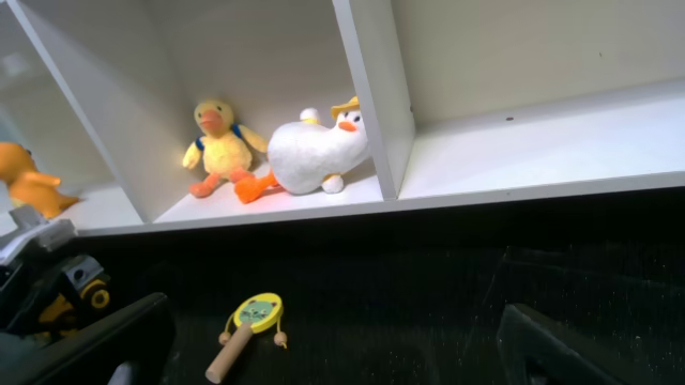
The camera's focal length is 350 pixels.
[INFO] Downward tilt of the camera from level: 25 deg
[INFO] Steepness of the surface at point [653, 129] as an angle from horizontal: 1 deg
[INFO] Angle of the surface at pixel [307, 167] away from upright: 1 deg
